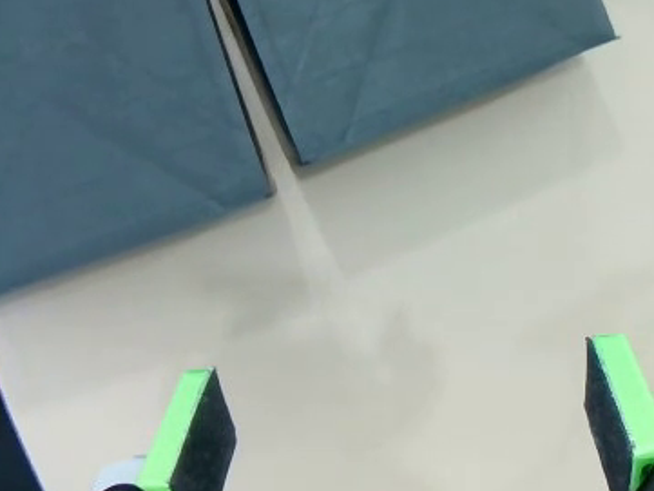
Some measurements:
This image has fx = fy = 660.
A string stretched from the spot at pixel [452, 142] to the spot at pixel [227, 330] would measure 19.0 cm.
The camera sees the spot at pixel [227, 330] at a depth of 41.2 cm.
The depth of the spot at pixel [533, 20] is 36.3 cm.
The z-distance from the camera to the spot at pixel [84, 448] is 40.3 cm.
